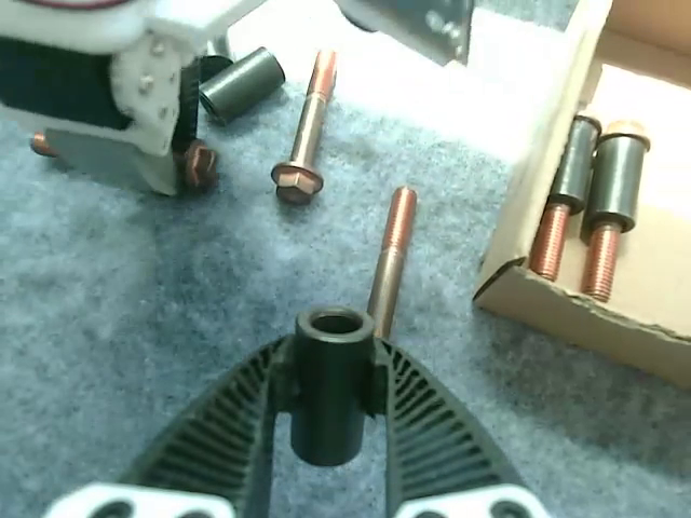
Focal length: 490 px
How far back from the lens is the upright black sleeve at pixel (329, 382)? The depth of the upright black sleeve at pixel (329, 382) is 11.3 centimetres.
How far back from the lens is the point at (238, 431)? The depth of the point at (238, 431) is 9.1 centimetres.
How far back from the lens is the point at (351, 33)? The depth of the point at (351, 33) is 22.3 centimetres.
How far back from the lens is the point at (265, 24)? The depth of the point at (265, 24) is 22.3 centimetres.
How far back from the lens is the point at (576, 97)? The depth of the point at (576, 97) is 15.2 centimetres.
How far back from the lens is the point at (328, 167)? The depth of the point at (328, 167) is 20.0 centimetres.
